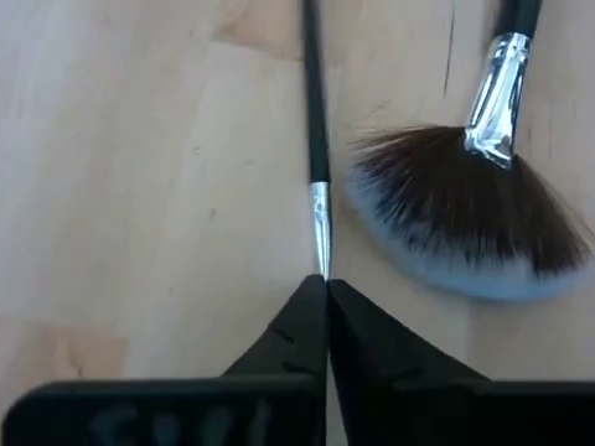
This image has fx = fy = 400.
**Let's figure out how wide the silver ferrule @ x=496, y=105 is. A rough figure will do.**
Roughly 12mm.

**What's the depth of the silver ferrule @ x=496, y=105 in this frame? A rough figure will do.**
Close to 112mm.

